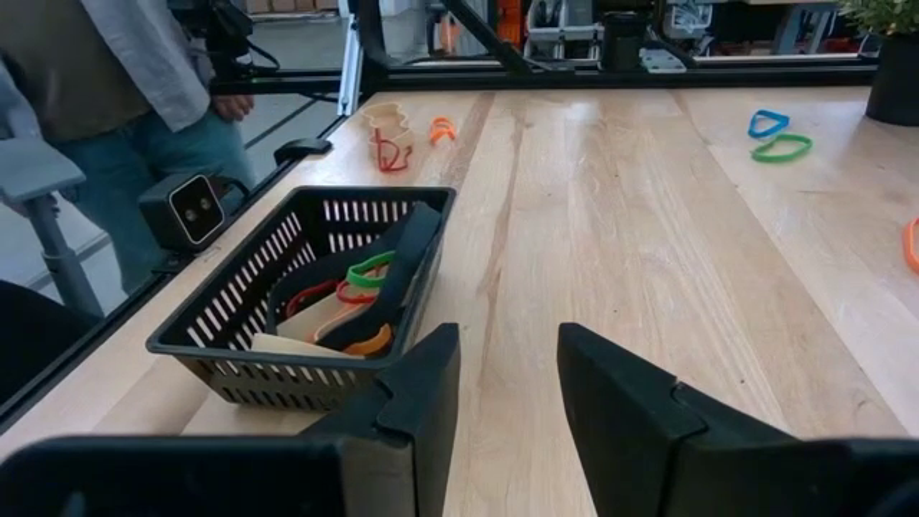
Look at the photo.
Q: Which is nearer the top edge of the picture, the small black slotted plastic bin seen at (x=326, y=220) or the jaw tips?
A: the small black slotted plastic bin seen at (x=326, y=220)
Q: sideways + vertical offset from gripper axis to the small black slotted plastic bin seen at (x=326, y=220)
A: 103 millimeters left, then 32 millimeters down
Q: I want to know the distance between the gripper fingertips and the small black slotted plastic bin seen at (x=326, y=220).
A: ~238 millimeters
